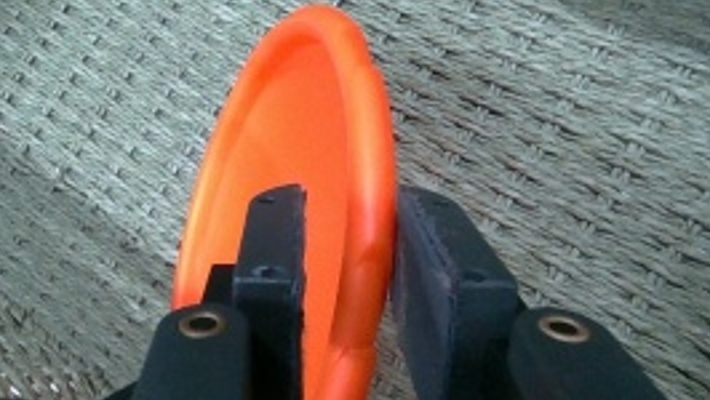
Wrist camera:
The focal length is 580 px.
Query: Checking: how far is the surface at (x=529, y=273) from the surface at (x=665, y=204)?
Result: Roughly 5 centimeters.
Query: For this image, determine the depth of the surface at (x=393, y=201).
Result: 10 centimeters.
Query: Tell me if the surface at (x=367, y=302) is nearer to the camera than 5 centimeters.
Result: no
